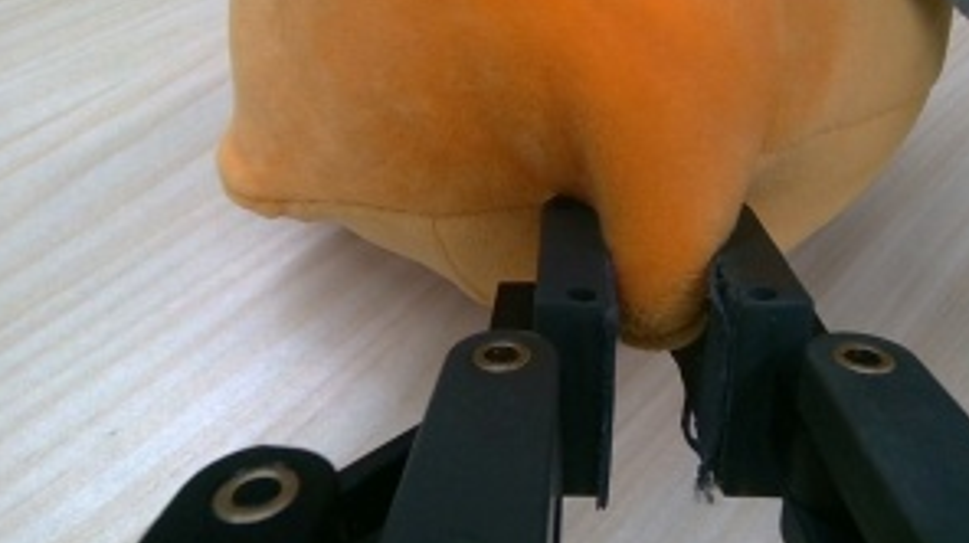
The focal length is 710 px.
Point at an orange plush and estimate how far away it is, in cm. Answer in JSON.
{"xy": [597, 11], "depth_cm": 7.7}
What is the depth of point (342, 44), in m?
0.11
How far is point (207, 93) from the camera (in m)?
0.19
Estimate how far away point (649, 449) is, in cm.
15.1
